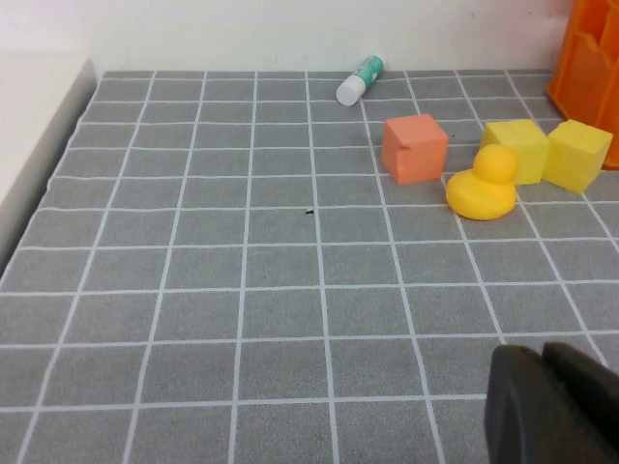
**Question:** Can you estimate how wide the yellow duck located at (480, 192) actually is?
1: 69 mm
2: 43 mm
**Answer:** 2

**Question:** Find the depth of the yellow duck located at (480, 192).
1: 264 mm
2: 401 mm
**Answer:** 2

